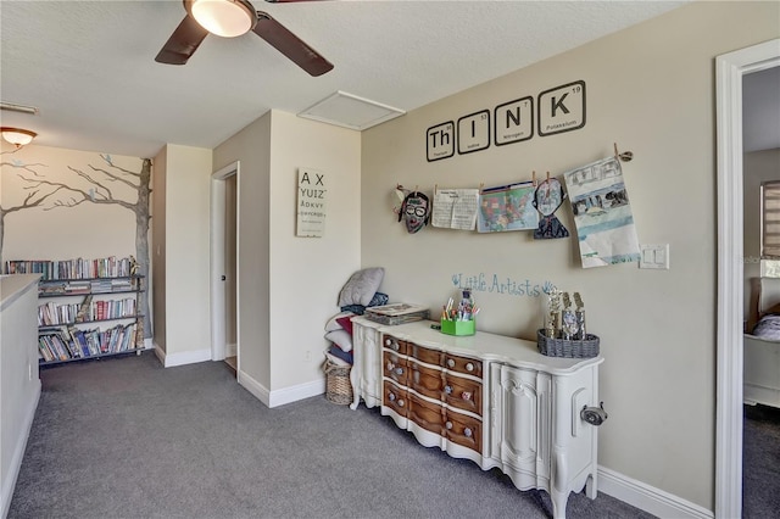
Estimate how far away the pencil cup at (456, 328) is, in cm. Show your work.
Edge pixels: (440, 327), (476, 328)
Real span: about 22.5 cm
Span in pixels = sqrt((476 - 440)^2 + (328 - 327)^2) = 36 px
Focal length: about 390 px
Depth = focal length * real span / span in pixels = 390 * 22.5 / 36 = 243.8 cm
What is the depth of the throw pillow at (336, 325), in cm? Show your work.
Edge pixels: (324, 330), (352, 312)
Real span: about 28.2 cm
Span in pixels = sqrt((352 - 324)^2 + (330 - 312)^2) = 33 px
Depth = focal length * real span / span in pixels = 390 * 28.2 / 33 = 333.3 cm
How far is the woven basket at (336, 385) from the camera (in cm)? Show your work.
Edge pixels: (337, 364), (338, 405)
Real span: about 33.1 cm
Span in pixels = sqrt((338 - 337)^2 + (405 - 364)^2) = 41 px
Depth = focal length * real span / span in pixels = 390 * 33.1 / 41 = 314.9 cm
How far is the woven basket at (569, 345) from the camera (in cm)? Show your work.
Edge pixels: (536, 341), (599, 348)
Real span: about 31.4 cm
Span in pixels = sqrt((599 - 536)^2 + (348 - 341)^2) = 63 px
Depth = focal length * real span / span in pixels = 390 * 31.4 / 63 = 194.4 cm
